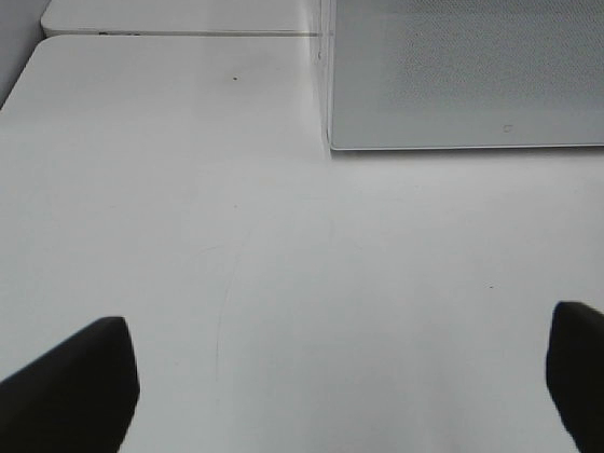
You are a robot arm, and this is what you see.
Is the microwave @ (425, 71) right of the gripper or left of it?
right
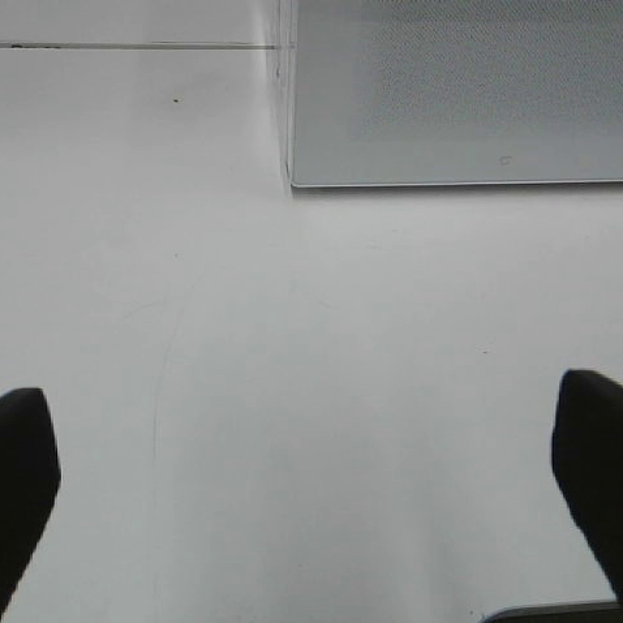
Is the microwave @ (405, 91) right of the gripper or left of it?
right
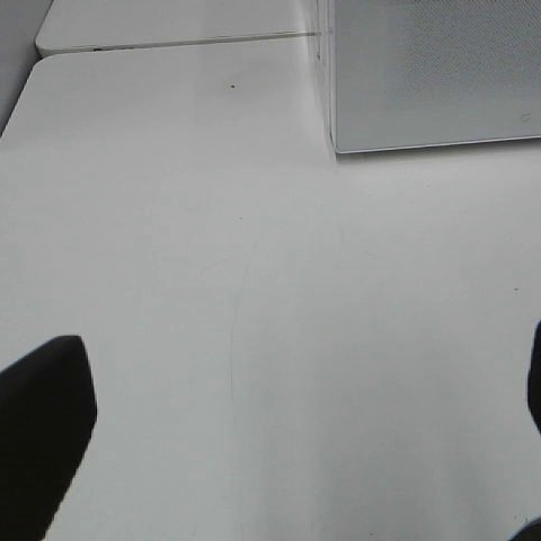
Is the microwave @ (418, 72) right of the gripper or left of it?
right
